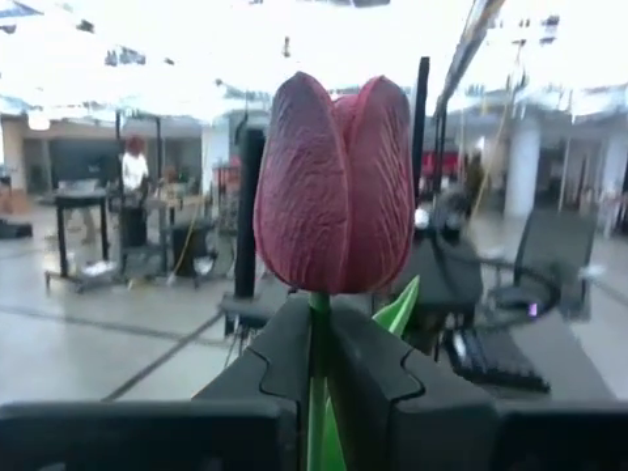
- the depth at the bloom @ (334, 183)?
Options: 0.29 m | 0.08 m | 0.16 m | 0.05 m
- 0.08 m
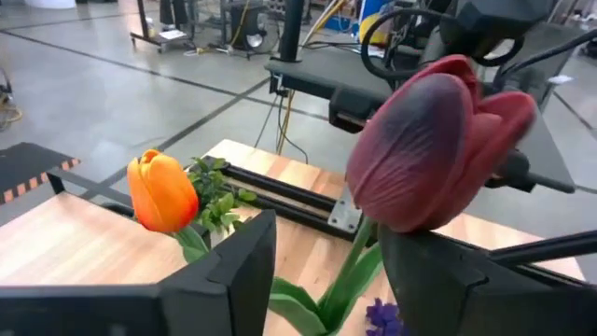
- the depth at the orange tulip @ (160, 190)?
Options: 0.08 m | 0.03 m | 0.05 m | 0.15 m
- 0.15 m
